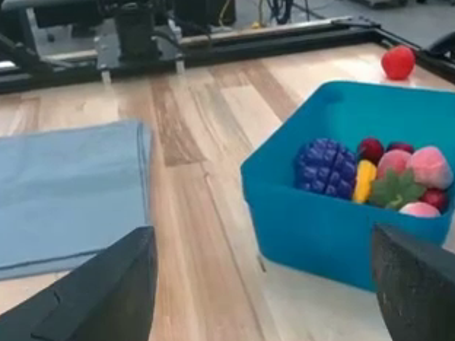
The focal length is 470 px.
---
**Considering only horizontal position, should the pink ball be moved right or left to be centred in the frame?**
Left

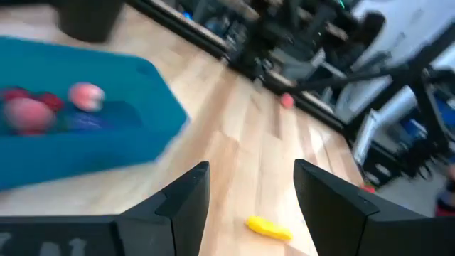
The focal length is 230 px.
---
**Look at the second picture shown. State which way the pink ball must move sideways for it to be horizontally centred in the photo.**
Right

